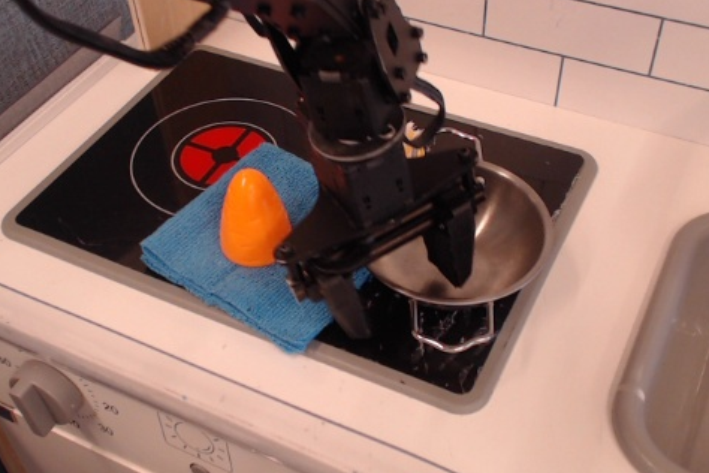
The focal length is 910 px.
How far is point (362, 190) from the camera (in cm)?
37.9
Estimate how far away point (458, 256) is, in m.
0.431
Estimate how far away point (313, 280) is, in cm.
40.4
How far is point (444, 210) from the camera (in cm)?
41.7
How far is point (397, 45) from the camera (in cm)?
34.6
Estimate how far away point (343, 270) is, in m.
0.402
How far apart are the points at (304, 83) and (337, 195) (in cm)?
6.8
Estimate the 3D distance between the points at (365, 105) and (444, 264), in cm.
12.6
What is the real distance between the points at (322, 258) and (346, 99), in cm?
8.2
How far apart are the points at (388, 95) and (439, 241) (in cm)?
10.5
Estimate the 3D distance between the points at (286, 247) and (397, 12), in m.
0.114
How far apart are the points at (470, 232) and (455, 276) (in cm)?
2.9
